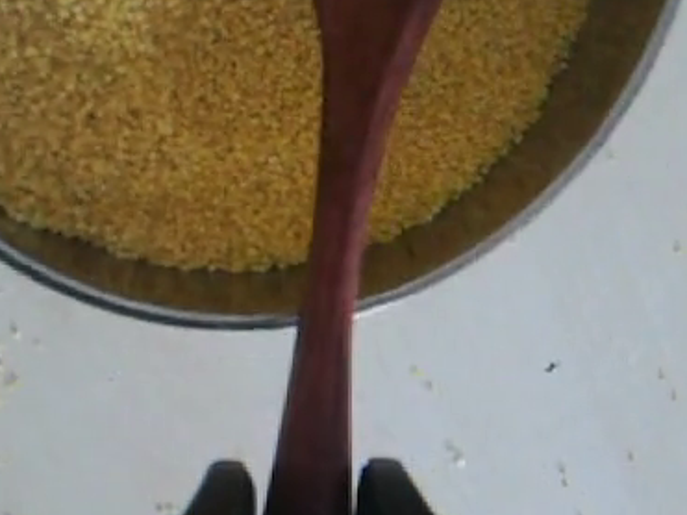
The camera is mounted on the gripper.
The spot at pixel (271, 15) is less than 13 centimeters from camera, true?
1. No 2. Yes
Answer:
1.
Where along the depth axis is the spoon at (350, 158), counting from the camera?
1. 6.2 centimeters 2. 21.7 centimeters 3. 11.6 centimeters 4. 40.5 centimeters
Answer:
3.
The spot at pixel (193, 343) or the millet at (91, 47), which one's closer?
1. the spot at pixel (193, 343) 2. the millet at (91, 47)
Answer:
2.
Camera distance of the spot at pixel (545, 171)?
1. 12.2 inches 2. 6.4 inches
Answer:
2.
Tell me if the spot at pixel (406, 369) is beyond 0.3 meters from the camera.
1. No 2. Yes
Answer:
1.
